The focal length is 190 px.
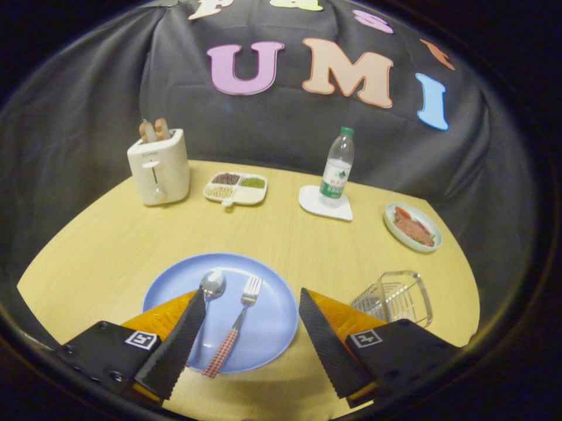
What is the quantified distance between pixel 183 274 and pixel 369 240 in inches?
14.97

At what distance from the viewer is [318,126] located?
1.959 feet

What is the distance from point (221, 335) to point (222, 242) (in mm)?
201

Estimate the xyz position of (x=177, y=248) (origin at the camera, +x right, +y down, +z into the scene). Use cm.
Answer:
(-19.0, 8.1, 31.2)

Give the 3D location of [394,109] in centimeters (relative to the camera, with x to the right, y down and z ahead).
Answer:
(42.3, -41.5, 50.4)

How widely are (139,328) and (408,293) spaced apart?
0.376 meters

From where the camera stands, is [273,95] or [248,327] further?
[273,95]

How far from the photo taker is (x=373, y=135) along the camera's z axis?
58.3 cm

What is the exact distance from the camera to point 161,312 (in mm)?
85

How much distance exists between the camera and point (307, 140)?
0.635 metres

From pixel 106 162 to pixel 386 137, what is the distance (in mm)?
1134

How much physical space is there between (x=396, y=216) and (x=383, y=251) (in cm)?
16.2

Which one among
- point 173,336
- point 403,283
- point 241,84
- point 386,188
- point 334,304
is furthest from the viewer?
point 386,188

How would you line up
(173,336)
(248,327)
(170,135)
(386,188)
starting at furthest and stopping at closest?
(386,188)
(170,135)
(248,327)
(173,336)

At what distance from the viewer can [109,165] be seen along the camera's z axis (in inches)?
22.13

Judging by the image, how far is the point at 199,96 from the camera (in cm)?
55.4

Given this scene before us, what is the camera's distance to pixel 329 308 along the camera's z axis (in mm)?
109

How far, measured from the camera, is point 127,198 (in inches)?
16.54

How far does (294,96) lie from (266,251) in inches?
22.47

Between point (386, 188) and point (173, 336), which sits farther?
point (386, 188)

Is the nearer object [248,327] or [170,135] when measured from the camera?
[248,327]

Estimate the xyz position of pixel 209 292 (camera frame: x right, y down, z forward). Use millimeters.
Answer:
(-99, 135, 237)

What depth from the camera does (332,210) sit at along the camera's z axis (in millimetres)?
478
